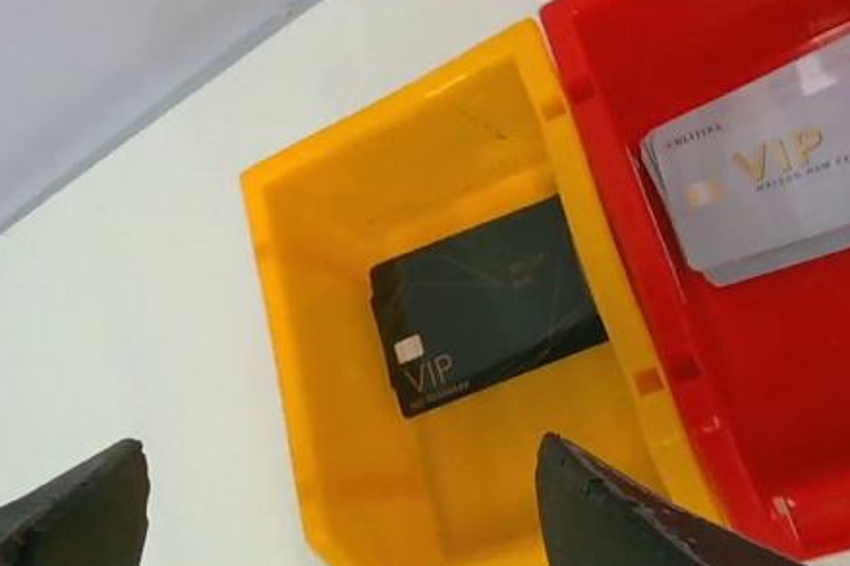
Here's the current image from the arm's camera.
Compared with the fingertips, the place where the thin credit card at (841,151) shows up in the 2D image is higher.
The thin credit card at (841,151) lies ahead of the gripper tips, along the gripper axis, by 121 mm.
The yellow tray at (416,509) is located 151 mm from the end effector's fingertips.
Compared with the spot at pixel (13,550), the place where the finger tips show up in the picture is higher.
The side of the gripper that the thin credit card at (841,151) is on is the right.
